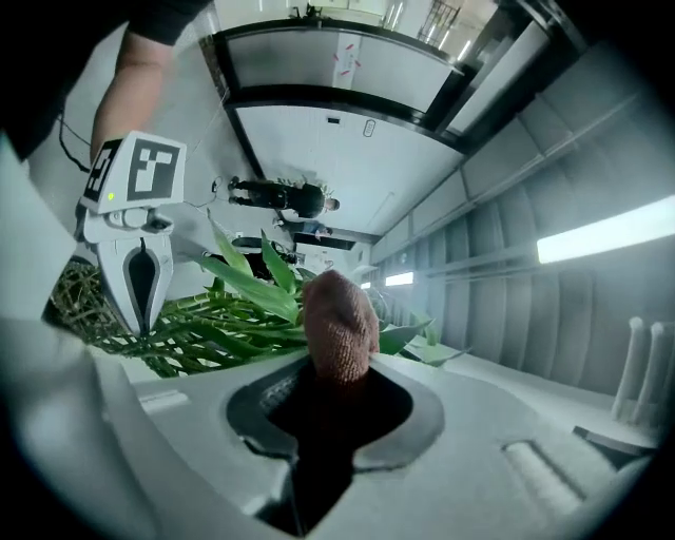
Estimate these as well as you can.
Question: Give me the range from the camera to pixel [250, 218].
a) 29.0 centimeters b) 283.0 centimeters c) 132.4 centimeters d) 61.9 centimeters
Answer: b

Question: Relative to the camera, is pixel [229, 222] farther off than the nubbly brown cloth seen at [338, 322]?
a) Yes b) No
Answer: a

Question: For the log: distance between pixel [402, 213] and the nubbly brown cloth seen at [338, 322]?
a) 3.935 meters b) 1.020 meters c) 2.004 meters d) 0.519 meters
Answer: a

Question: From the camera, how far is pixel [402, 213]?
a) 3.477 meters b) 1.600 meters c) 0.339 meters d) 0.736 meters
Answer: a

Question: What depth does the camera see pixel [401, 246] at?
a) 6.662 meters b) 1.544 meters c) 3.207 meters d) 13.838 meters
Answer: c

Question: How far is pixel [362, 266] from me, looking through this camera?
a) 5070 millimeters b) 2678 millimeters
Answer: a

